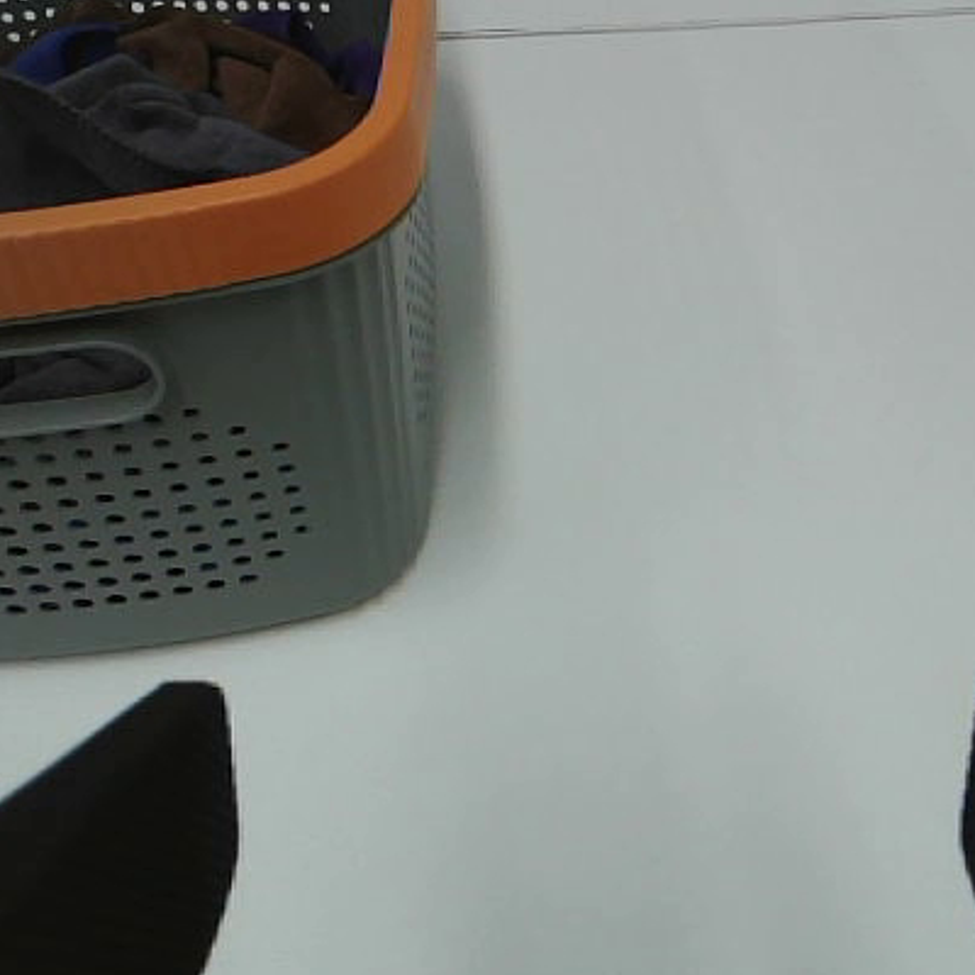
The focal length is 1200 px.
the dark charcoal-grey towel @ (54, 123) L-R distance from jaws: left by 17.9 centimetres
gripper-frame up/down to the dark charcoal-grey towel @ (54, 123): up by 2.9 centimetres
